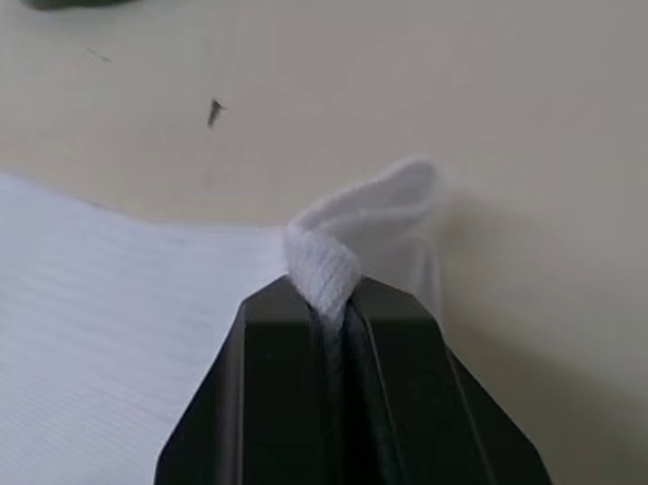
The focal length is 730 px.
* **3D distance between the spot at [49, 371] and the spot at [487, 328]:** 3.5 inches
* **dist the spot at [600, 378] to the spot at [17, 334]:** 4.6 inches
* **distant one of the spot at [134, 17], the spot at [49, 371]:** the spot at [134, 17]
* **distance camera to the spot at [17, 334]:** 6.1 inches
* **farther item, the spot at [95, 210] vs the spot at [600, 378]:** the spot at [95, 210]
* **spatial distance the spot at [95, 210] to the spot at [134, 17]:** 2.4 inches
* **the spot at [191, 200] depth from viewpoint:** 6.1 inches
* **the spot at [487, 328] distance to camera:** 4.7 inches
